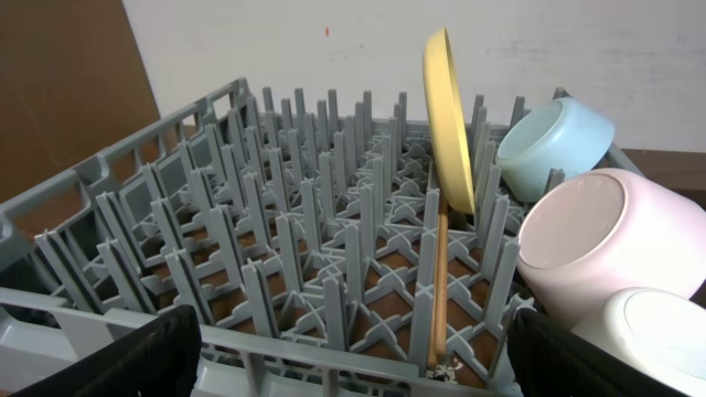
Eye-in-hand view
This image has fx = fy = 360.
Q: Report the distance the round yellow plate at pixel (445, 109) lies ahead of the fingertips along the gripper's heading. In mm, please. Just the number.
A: 211
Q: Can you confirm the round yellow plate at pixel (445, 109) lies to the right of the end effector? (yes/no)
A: yes
